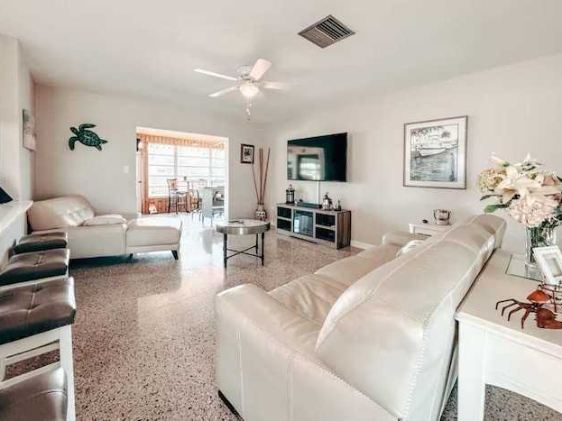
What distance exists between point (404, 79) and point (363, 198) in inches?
72.2

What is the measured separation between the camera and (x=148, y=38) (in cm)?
262

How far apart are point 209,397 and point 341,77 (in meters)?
3.56

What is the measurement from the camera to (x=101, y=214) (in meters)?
4.67

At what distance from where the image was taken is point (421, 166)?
3.94m

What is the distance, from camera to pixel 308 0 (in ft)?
6.73

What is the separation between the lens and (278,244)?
16.0 ft

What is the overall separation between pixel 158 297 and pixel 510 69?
4.47 m

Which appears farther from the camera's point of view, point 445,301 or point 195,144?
point 195,144

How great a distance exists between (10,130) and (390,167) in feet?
15.1

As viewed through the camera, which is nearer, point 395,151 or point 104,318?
point 104,318

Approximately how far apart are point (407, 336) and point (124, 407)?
1.50 m

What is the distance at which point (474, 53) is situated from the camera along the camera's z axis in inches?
114

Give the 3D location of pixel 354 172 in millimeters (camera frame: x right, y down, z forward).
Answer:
(1236, -635, 4780)

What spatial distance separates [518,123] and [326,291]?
312cm

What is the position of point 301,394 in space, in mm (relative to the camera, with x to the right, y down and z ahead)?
(67, 596, 922)

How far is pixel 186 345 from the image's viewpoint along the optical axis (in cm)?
196

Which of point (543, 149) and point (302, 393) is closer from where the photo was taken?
point (302, 393)

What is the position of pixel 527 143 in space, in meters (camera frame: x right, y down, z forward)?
(2.70, -0.73, 3.14)

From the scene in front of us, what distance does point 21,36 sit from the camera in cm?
267

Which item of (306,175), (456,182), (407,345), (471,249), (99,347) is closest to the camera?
(407,345)

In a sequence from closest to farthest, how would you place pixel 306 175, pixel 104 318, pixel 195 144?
pixel 104 318 → pixel 306 175 → pixel 195 144

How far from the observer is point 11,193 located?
2.85 m
